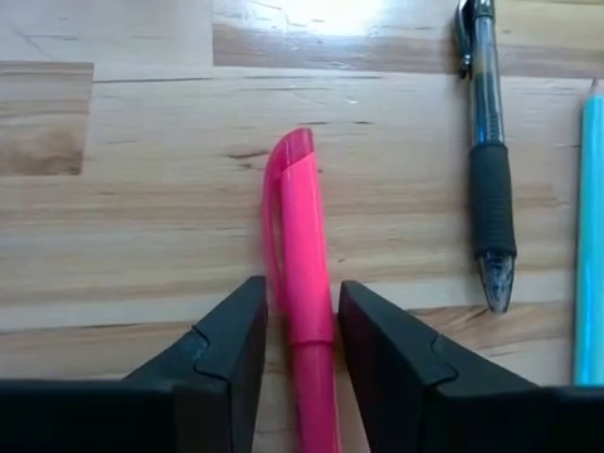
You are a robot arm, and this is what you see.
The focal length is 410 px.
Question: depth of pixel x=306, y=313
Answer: 94 mm.

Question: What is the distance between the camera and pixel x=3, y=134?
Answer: 101 mm.

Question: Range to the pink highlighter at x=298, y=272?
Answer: 96 mm.

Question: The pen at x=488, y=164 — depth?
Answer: 121 mm.

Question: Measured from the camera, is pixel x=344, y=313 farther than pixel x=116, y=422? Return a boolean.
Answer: True

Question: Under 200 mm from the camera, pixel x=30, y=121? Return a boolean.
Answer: True

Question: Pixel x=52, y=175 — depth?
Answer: 100 mm.

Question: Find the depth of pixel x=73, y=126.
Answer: 106 mm.

